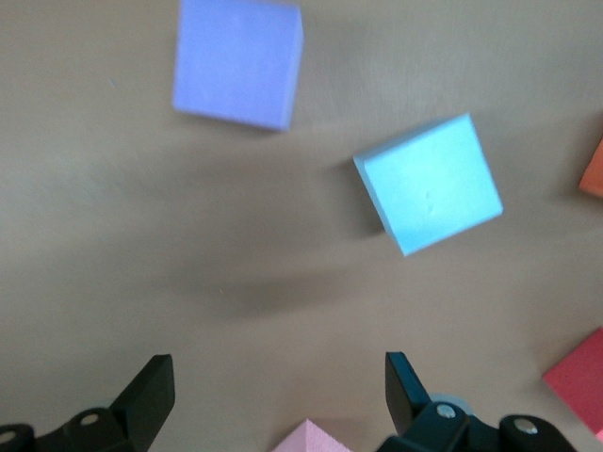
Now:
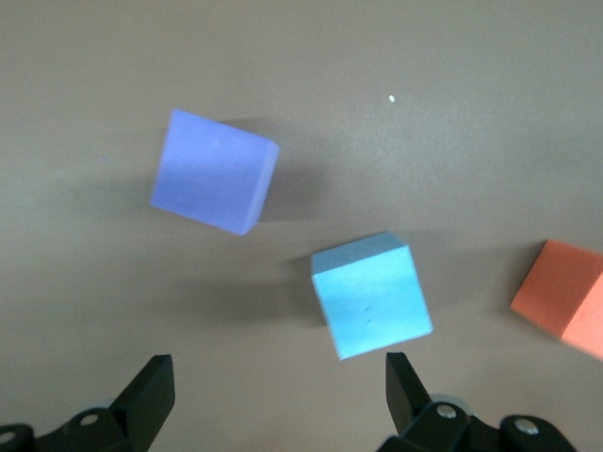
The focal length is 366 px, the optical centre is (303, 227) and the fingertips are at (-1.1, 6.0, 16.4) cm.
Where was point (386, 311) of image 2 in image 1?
[450, 195]
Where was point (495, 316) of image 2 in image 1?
[562, 200]
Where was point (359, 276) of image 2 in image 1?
[416, 158]
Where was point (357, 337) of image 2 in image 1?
[419, 229]
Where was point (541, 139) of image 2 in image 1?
out of view
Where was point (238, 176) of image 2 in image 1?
[268, 58]
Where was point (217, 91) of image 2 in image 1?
out of view
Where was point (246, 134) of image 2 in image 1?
[269, 7]
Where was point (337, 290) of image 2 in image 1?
[392, 178]
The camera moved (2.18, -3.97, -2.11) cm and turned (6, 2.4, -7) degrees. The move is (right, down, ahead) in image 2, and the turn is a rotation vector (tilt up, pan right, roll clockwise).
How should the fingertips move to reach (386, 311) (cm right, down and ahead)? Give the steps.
Same point in image 1: (450, 195)
Lens distortion: small
Corrected for the turn = (450, 195) rotated by (-6, -2.4, 7) degrees = (433, 250)
Shift in y = 250 - 311 = -61 px
Pixels from centre = 250 - 227 = 23 px
Depth = (focal length * move down - pixels from centre * move ahead) / shift = (366 * (-3.97) - 23 * (-2.11)) / (-61) = (-1453.02 - (-48.53)) / (-61) = -1404.49 / (-61) = 23.0 cm
Right of the camera = (x - centre x) * depth / focal length = (386 - 303) * 23.0 / 366 = 5.2 cm
Down from the camera = (y - centre y) * depth / focal length = (311 - 227) * 23.0 / 366 = 5.3 cm
Offset = (right, down, depth) - fingertips = (5.2, 5.3, 23.0) - (-1.1, 6.0, 16.4) = (6.3, -0.7, 6.6) cm
Would the fingertips close on that exact spot? no
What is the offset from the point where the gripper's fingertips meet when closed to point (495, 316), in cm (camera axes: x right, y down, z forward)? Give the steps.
Same point in image 1: (562, 200)
Lens distortion: small
Corrected for the turn = (562, 200) rotated by (-6, -2.4, 7) degrees = (539, 269)
Shift in y = 269 - 316 = -47 px
Pixels from centre = 269 - 227 = 42 px
Depth = (focal length * move down - pixels from centre * move ahead) / shift = (366 * (-3.97) - 42 * (-2.11)) / (-47) = (-1453.02 - (-88.62)) / (-47) = -1364.4 / (-47) = 29.0 cm
Right of the camera: about 15.4 cm
Down from the camera: about 7.1 cm
Offset = (right, down, depth) - fingertips = (15.4, 7.1, 29.0) - (-1.1, 6.0, 16.4) = (16.5, 1.1, 12.6) cm
Would the fingertips close on that exact spot? no
